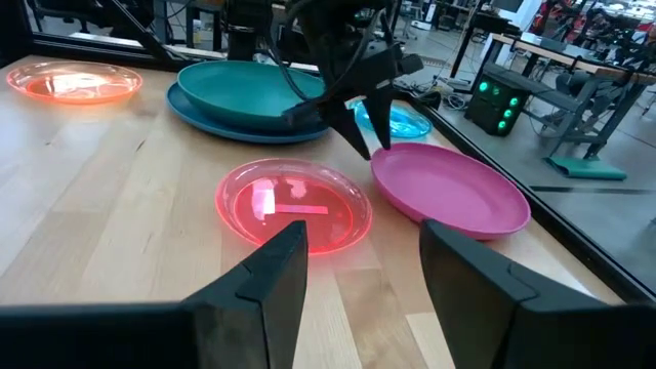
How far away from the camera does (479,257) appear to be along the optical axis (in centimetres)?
7.7

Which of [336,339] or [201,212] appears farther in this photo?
[201,212]

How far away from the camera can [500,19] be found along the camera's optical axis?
3585 millimetres

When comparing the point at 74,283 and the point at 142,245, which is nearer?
the point at 74,283

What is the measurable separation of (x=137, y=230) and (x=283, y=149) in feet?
0.711

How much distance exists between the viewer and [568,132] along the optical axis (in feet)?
11.115

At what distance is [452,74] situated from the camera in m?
4.426

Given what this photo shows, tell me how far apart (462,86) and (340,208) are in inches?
173.43

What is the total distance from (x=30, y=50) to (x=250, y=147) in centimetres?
44.9

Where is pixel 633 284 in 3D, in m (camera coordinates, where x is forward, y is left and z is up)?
(0.334, -0.309, -0.100)

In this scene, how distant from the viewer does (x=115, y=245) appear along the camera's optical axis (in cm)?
26.7

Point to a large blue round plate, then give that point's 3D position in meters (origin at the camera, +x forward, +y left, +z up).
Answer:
(220, 115), at (0.437, 0.140, 0.092)

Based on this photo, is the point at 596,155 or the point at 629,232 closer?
the point at 629,232

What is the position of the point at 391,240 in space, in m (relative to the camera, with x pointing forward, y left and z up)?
(0.341, -0.065, -0.056)

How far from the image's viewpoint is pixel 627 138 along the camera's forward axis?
14.803 feet

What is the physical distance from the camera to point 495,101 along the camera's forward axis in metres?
3.645

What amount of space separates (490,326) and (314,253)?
0.240m

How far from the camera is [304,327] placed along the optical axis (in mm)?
240
